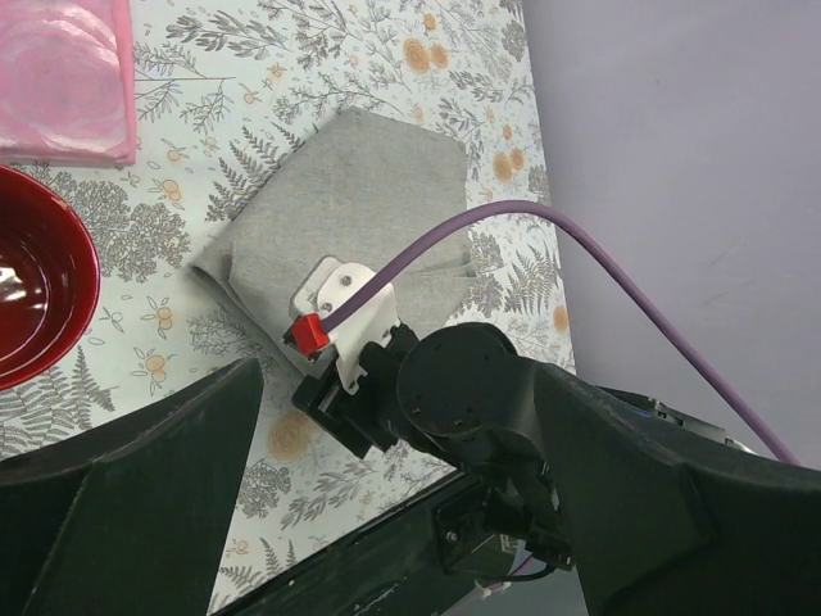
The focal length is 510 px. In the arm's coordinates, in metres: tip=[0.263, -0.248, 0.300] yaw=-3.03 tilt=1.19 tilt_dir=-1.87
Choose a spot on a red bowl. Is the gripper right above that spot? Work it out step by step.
Red bowl: pixel (49, 268)
Where the gripper would land: (117, 379)
Gap right in the picture ≈ -0.049 m
Gap up in the picture ≈ 0.067 m
Picture right, in the arm's axes = (cos(yaw), sin(yaw)) = (cos(-3.03), sin(-3.03)) = (-0.994, -0.111)
Picture up, in the arm's axes = (-sin(yaw), cos(yaw)) = (0.111, -0.994)
Move = gap right * picture right + gap up * picture up = -0.049 * (-0.994, -0.111) + 0.067 * (0.111, -0.994) = (0.056, -0.061) m
Goal = tip + move = (0.263, -0.248) + (0.056, -0.061) = (0.319, -0.309) m
Distance to move = sqrt(0.056^2 + (-0.061)^2) = 0.083 m
Lined up (within 0.02 m)? 0.083 >= 0.02, so no
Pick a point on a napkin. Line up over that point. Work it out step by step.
Napkin: pixel (375, 180)
Where the gripper would land: (117, 379)
Gap right in the picture ≈ 0.219 m
Gap up in the picture ≈ 0.204 m
Picture right, in the arm's axes = (cos(yaw), sin(yaw)) = (cos(-3.03), sin(-3.03)) = (-0.994, -0.111)
Picture up, in the arm's axes = (-sin(yaw), cos(yaw)) = (0.111, -0.994)
Move = gap right * picture right + gap up * picture up = 0.219 * (-0.994, -0.111) + 0.204 * (0.111, -0.994) = (-0.195, -0.227) m
Goal = tip + move = (0.263, -0.248) + (-0.195, -0.227) = (0.068, -0.475) m
Distance to move = sqrt((-0.195)^2 + (-0.227)^2) = 0.299 m
Lined up before moving (within 0.02 m)? 0.299 >= 0.02, so no
